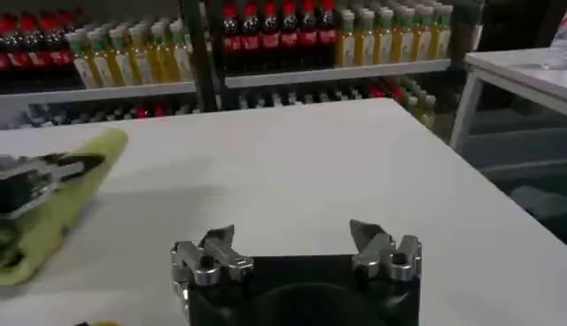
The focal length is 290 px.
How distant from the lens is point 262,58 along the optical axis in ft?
3.630

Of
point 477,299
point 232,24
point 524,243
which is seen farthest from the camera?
point 232,24

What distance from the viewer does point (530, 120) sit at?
205.8 cm

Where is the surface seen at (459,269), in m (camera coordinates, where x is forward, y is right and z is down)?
(0.290, 0.172, 0.100)

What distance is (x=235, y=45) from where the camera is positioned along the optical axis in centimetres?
106.6

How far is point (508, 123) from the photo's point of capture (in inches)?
80.24

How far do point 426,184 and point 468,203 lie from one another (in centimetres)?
5.6

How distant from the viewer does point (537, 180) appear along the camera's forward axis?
1.342 metres

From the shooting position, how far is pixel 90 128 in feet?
2.033

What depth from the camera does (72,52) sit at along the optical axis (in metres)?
1.043

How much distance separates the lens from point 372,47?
1.105 metres

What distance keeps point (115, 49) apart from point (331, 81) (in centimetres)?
87.9

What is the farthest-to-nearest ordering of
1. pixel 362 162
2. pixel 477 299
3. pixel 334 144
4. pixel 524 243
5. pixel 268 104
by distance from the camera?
pixel 268 104 → pixel 334 144 → pixel 362 162 → pixel 524 243 → pixel 477 299

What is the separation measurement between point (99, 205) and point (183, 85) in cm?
79.3

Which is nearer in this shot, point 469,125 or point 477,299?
point 477,299

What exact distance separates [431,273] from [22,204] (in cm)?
37.5

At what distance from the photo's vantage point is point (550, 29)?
70.68 inches

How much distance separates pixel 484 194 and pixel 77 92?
128.9 cm

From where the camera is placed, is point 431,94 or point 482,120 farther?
point 482,120

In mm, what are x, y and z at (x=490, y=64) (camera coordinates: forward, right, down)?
(904, 633, -325)

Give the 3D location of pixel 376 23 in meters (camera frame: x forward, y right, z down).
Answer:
(1.079, 0.329, -0.537)

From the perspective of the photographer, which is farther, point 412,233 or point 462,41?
point 462,41

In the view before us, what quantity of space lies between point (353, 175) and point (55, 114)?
1383 mm
